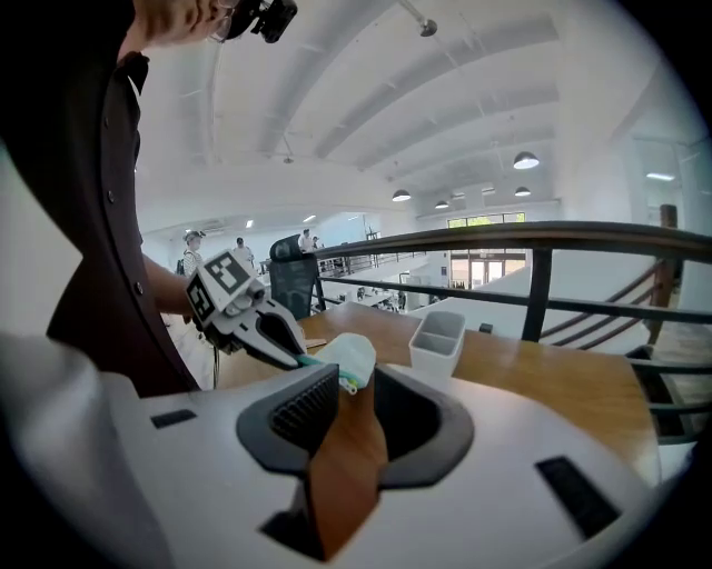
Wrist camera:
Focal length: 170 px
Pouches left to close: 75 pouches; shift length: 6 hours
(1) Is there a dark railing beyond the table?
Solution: Yes, there is.
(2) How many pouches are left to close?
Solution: There are 75 pouches left to close.
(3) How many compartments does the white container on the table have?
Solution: The white container has two compartments.
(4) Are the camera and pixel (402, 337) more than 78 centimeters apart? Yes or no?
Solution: no
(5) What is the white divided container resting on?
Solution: The wooden table
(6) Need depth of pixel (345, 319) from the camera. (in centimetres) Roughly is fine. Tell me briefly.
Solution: 64 centimeters or so.
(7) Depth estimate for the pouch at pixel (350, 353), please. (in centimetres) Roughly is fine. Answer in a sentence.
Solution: The depth is 32 centimeters.
